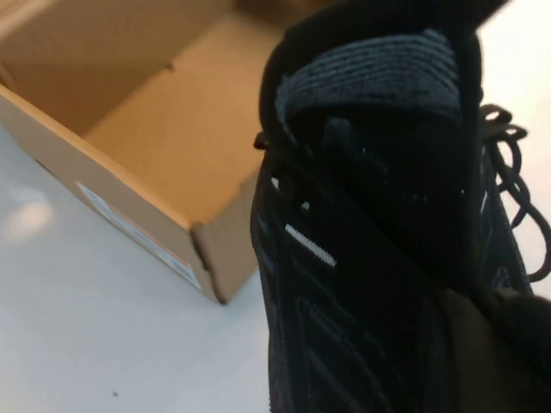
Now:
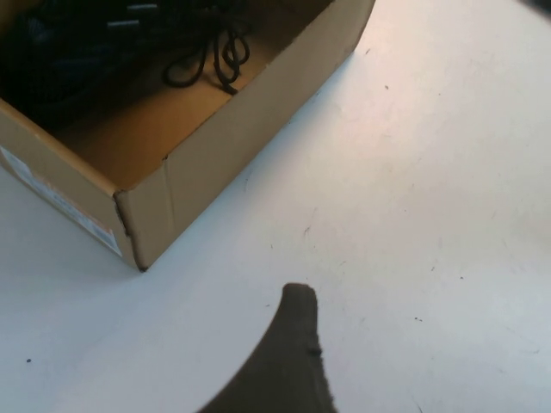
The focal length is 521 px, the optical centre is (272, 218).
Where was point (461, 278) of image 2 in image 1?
out of view
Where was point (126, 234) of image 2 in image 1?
[204, 268]
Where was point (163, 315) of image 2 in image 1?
[246, 350]
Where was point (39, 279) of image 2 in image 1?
[121, 316]
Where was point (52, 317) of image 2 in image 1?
[136, 356]
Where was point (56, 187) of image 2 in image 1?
[133, 222]
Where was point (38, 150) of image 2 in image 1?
[113, 186]
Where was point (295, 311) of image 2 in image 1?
on the gripper
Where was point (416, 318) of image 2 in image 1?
hidden
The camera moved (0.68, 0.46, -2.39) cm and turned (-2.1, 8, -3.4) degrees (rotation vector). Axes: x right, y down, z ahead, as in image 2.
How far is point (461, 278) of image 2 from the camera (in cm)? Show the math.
Match in image 1: out of view, so can't triangulate
Estimated depth ~ 42.7 cm
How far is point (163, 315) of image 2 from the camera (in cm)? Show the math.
Match in image 1: (246, 350)
Lens distortion: small
With the camera's turn undone = (246, 350) rotated by (2.1, -8, 3.4) degrees = (165, 328)
Parallax in y = 328 - 315 = 13 px
Pixels from centre = 328 - 218 = 110 px
Depth = (focal length * move down - pixels from centre * move ahead) / parallax = (521 * 0.46 - 110 * (-2.39)) / 13 = (239.66 - (-262.9)) / 13 = 502.56 / 13 = 38.7 cm
